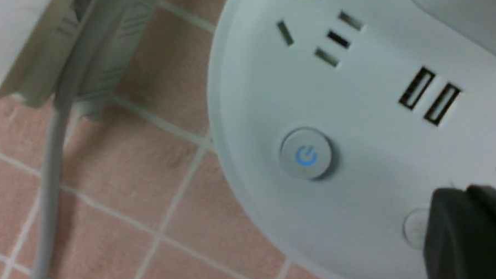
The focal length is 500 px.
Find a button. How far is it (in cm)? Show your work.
Position in the image: (306, 152)
Edges: (280, 149), (331, 158)
Apparent size = sqrt((331 - 280)**2 + (158 - 149)**2) = 52 px
True size ~ 1.5 cm
Depth = focal length * true size / apparent size = 500 * 1.5 / 52 = 14.4 cm
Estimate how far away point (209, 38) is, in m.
0.182
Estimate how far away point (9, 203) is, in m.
0.194
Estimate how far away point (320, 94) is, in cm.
15.0
